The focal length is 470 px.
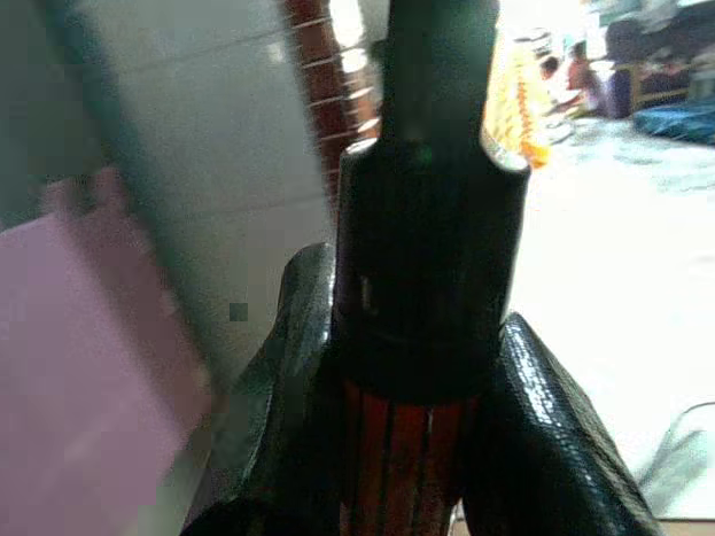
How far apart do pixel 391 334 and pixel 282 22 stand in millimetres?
650

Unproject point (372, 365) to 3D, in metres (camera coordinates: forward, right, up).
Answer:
(0.060, 0.002, -0.012)

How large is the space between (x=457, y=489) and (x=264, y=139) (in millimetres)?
684

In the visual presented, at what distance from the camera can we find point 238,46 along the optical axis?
64.0 cm

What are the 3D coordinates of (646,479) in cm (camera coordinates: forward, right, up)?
(96.6, 59.8, -43.7)

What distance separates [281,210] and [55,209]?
30.5 centimetres

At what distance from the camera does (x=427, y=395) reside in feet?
0.199

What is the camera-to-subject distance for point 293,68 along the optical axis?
633mm

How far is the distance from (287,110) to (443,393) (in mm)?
660

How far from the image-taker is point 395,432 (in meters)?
0.064

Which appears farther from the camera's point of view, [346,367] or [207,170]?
[207,170]

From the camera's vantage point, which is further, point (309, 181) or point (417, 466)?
point (309, 181)

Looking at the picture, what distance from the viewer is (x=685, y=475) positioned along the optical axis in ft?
3.131

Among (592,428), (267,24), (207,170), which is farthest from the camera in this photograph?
(207,170)

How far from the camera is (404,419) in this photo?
62 mm

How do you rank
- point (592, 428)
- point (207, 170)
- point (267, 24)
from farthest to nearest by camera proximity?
1. point (207, 170)
2. point (267, 24)
3. point (592, 428)

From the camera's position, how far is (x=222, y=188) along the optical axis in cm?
75.4

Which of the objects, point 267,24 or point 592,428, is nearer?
point 592,428

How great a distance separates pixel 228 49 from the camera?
25.46 inches

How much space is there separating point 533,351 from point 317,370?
0.097 ft

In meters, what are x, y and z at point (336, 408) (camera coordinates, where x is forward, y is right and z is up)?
(0.060, -0.003, -0.018)

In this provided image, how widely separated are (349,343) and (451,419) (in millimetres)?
17

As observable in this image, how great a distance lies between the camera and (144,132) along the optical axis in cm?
74.6
